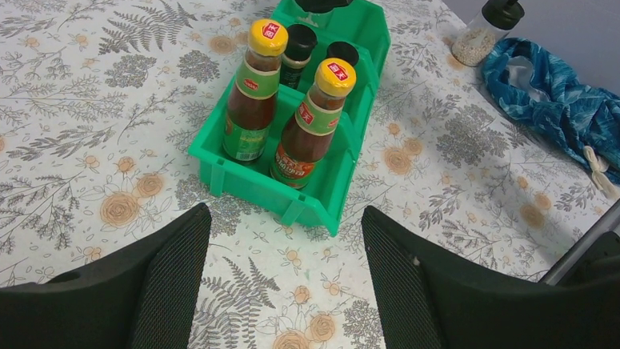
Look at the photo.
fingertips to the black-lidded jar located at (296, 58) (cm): 31.7
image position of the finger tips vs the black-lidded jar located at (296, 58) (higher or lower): lower
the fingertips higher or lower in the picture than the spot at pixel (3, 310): higher
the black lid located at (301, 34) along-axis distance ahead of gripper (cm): 30.8
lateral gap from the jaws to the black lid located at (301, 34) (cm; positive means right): 1.3
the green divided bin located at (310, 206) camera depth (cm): 34.5
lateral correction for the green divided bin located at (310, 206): right
